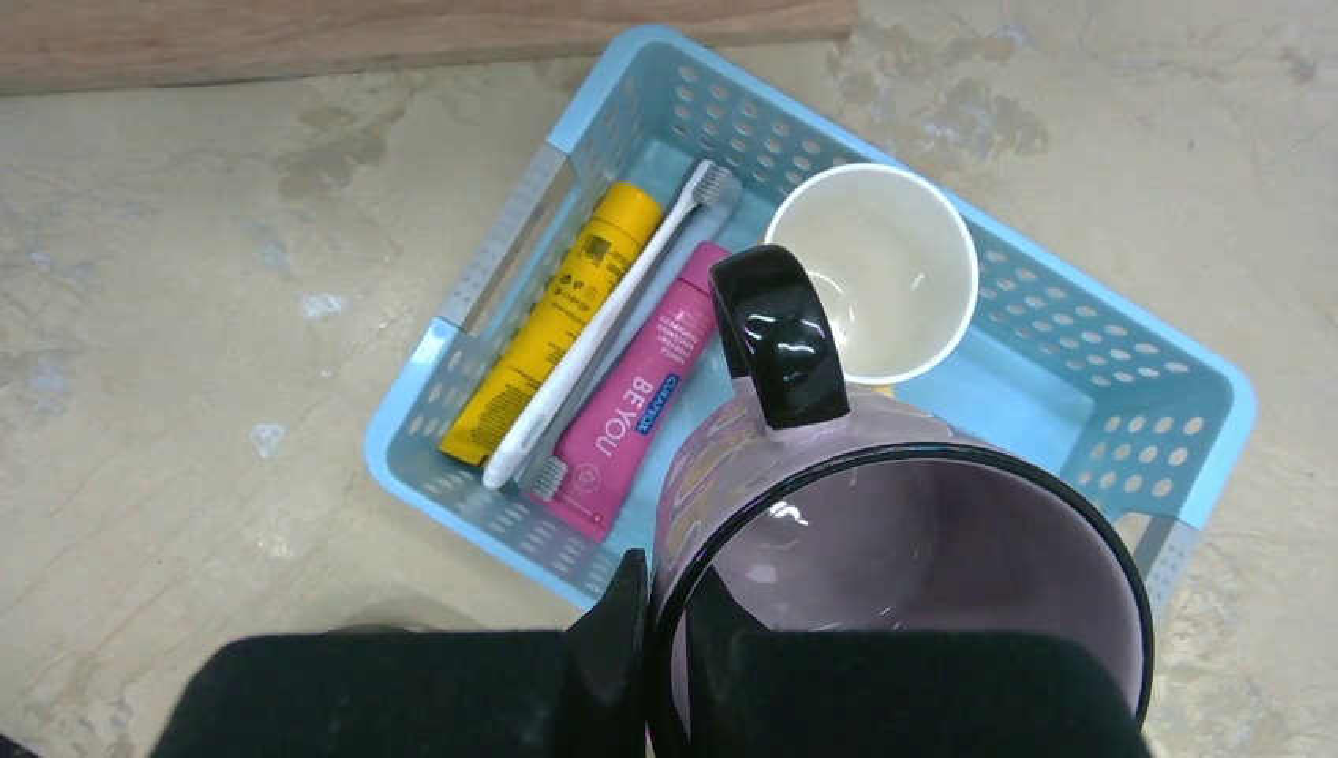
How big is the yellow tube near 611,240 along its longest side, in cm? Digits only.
14.8

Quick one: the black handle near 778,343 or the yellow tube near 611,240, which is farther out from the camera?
yellow tube

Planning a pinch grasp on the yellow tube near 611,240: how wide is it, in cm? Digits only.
2.4

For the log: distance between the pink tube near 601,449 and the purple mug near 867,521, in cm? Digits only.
18.1

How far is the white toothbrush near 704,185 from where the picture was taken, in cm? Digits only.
31.6

